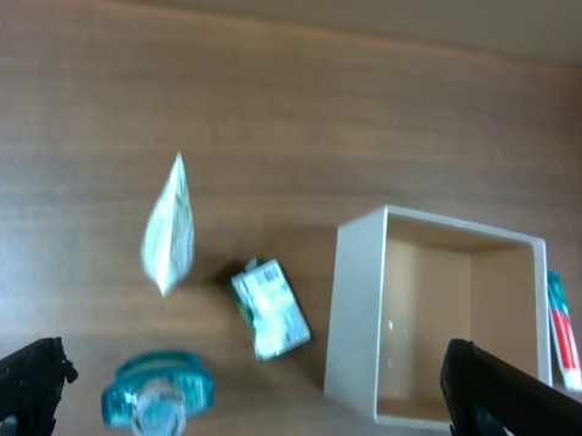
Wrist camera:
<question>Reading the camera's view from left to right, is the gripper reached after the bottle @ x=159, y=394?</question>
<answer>yes</answer>
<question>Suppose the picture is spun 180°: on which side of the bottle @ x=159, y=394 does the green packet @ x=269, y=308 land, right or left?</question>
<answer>left</answer>
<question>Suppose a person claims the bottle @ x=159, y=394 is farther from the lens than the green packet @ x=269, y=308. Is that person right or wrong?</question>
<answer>wrong</answer>
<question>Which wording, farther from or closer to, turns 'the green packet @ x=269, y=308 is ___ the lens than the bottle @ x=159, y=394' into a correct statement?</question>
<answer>farther from</answer>
